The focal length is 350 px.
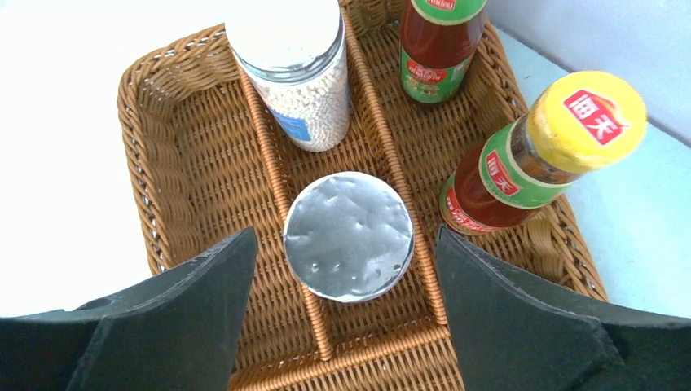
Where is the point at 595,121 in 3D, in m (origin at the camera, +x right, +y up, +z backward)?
(0.079, 0.024, -0.111)

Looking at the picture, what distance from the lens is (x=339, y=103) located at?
0.23 m

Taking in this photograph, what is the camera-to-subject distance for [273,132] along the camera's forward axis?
299 millimetres

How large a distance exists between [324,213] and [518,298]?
3.60 inches

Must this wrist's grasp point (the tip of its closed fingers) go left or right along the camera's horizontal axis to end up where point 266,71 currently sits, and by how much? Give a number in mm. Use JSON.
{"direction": "left", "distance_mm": 38}

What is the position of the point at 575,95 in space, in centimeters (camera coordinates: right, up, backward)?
(7.4, 3.3, -11.4)

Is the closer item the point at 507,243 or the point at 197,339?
the point at 197,339

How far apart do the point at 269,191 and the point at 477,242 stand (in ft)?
0.61

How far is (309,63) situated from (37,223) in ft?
1.11

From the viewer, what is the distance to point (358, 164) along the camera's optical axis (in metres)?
0.31

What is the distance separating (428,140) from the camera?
309mm

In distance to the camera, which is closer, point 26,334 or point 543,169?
point 26,334

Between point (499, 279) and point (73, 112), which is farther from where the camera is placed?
point (73, 112)

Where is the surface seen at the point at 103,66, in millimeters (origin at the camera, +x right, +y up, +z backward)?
(-248, 131, -353)

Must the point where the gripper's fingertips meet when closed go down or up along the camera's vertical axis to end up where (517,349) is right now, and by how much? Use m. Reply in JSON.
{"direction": "down", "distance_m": 0.018}

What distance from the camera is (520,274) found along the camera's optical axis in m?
0.09

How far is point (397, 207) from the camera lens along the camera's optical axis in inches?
5.99

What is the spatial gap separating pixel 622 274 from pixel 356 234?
0.875ft

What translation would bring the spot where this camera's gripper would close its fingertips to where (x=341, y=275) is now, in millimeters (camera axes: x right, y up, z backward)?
(-2, -17, -1)

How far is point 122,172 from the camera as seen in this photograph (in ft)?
1.10

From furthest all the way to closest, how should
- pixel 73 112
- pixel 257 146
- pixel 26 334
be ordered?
1. pixel 73 112
2. pixel 257 146
3. pixel 26 334

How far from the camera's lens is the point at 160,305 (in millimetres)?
71

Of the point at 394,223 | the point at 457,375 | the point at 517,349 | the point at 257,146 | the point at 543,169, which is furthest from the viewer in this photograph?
the point at 257,146

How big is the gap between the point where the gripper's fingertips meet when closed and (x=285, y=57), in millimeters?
89

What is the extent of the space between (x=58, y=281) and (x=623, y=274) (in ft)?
1.64

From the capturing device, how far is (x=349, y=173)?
158mm
